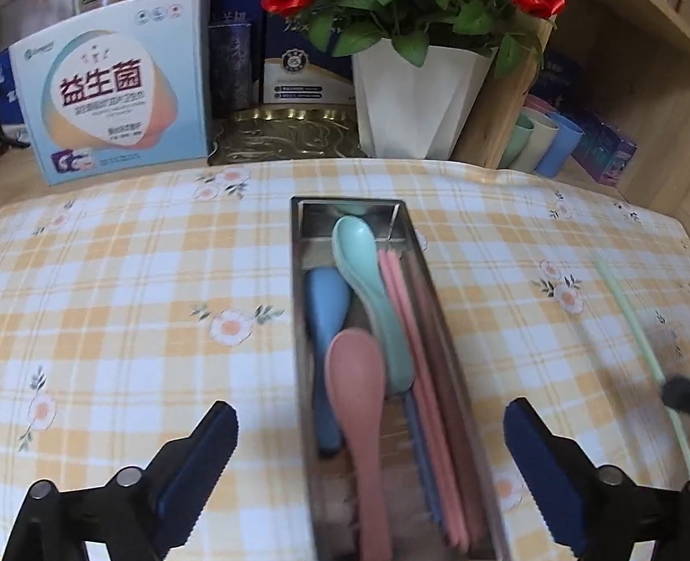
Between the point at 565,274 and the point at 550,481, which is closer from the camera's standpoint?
the point at 550,481

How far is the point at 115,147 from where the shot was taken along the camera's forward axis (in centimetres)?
39.0

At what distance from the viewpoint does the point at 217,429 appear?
0.093 metres

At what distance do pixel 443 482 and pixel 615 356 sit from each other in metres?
0.226

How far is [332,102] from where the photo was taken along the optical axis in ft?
1.926

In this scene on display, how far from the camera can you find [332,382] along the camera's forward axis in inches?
8.25

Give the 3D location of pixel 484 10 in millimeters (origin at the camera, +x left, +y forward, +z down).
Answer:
(-117, 233, -243)

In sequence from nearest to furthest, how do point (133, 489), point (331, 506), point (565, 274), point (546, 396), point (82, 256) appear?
point (133, 489) < point (331, 506) < point (546, 396) < point (82, 256) < point (565, 274)

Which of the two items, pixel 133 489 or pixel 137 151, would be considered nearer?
pixel 133 489

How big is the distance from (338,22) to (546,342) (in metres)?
0.353

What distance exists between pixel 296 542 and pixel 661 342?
0.417 m

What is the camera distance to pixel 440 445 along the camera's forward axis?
19.6 cm

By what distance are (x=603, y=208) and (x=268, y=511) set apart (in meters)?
0.598

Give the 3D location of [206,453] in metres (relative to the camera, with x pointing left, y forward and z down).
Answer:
(0.039, 0.084, 0.046)

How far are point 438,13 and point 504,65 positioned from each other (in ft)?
0.250

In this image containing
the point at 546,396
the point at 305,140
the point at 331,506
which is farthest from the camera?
the point at 305,140

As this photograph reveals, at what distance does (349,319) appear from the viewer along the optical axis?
261 millimetres

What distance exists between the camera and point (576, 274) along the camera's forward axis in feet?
1.109

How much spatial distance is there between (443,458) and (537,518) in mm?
85

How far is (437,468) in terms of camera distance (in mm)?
188

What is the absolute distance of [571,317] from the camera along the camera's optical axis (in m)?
0.294

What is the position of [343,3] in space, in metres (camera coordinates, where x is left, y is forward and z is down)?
(0.006, 0.241, -0.239)

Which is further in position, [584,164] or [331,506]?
[584,164]
